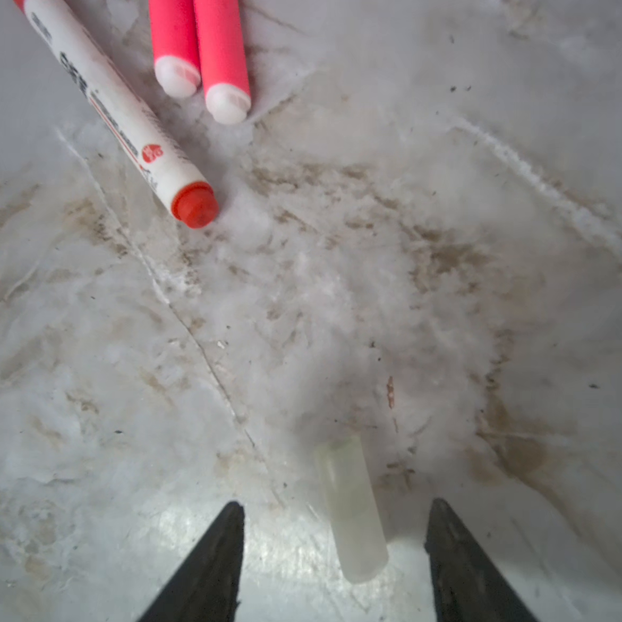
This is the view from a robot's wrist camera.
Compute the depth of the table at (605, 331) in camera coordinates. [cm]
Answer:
The table at (605, 331) sits about 10.4 cm away.
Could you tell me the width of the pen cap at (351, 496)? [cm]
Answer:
I'd estimate 1.7 cm.
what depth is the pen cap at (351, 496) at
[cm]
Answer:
Depth: 11.7 cm.
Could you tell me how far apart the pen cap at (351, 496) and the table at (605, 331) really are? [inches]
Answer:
3.6 in or so.
